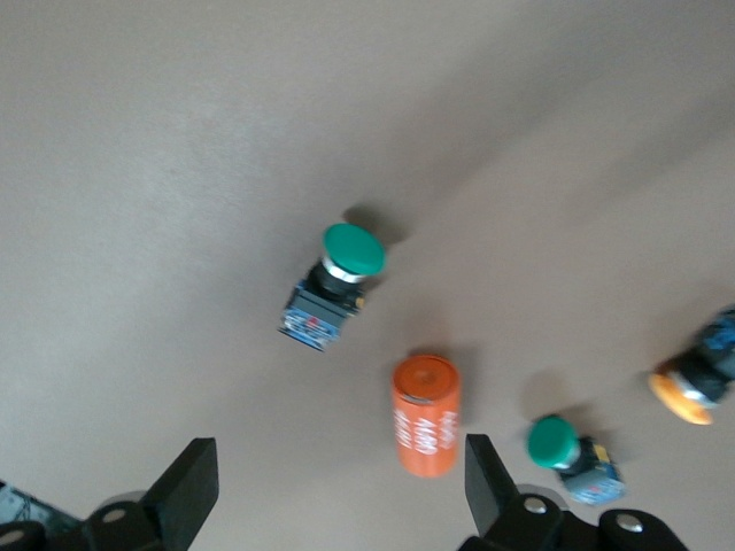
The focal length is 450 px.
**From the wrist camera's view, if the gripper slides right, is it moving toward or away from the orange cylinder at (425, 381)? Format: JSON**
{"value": "toward"}

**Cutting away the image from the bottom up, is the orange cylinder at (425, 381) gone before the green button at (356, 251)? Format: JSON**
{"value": "yes"}

